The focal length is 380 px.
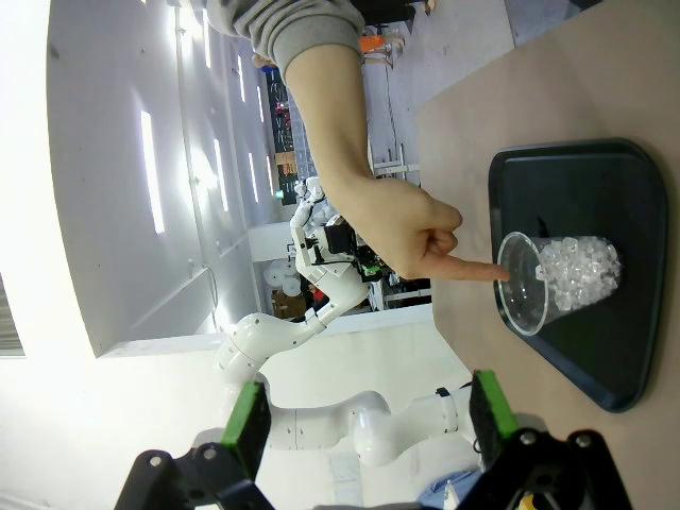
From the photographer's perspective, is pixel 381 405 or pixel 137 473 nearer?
pixel 137 473

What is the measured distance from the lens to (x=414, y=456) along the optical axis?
2.176 meters

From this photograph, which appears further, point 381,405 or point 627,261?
point 381,405

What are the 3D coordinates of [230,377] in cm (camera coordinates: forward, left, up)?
(81.7, 25.2, -25.7)

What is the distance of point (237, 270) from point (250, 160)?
1.916m

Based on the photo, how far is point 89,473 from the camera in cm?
198.1

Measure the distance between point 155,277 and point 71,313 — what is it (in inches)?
46.43

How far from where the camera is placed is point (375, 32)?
12.420 feet

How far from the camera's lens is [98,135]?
89.80 inches

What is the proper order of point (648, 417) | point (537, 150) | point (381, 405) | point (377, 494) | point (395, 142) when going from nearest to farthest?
point (648, 417) < point (537, 150) < point (381, 405) < point (377, 494) < point (395, 142)

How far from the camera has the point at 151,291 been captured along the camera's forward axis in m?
2.956

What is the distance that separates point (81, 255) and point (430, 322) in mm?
2207

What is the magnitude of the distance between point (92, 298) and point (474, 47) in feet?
9.704

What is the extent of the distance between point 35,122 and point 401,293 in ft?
9.972

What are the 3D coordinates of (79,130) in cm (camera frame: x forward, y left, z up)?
(205.6, 179.3, 92.8)

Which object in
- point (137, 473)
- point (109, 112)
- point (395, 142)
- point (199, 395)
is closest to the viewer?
point (137, 473)

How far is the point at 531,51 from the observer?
1.189 feet

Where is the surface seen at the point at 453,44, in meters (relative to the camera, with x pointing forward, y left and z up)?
(2.301, -0.804, 1.573)

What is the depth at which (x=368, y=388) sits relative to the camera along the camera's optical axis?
2.016m

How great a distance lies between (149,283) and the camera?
2.927m

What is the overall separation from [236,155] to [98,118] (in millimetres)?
3344

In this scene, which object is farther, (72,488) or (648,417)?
(72,488)

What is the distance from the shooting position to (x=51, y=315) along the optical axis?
1.859 m
